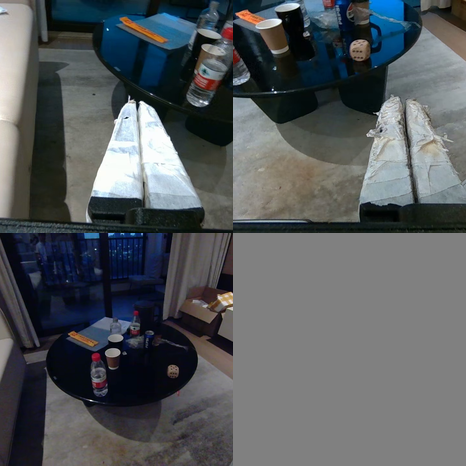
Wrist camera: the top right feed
<question>Which of these two is further from the camera: the spot at (456, 89), the spot at (255, 190)? Answer in a sentence.</question>
<answer>That's the spot at (456, 89).</answer>
<question>between the spot at (257, 203) and the spot at (364, 115) which is further from camera
Answer in a sentence.</question>
<answer>The spot at (364, 115) is the farther one.</answer>
<question>Tell me how far into the scene the spot at (270, 167) sits, measured from the camera. A rough figure will do. Answer in a sentence.</question>
<answer>That's 96cm.</answer>
<question>Roughly how far is the spot at (274, 168) from the spot at (364, 115) in the actual scene? A rough figure will do. Tell me briefly.</question>
<answer>Around 48cm, point to point.</answer>
<question>What's the z-distance of the spot at (274, 168) from the camera? A rough figure will do. Answer in a sentence.</question>
<answer>It's 95cm away.</answer>
<question>Calculate the distance from the spot at (456, 89) to the spot at (255, 190). A rough figure will do. Tell me briefly.</question>
<answer>Just about 108cm.</answer>
<question>What is the distance between the camera and the spot at (349, 120)? A rough figure will do. Tell me briefly.</question>
<answer>Maybe 108cm.</answer>
<question>Kindly provide the distance between the spot at (349, 120) and the spot at (257, 203). A rough figure will do. Tell me briefly.</question>
<answer>52cm or so.</answer>
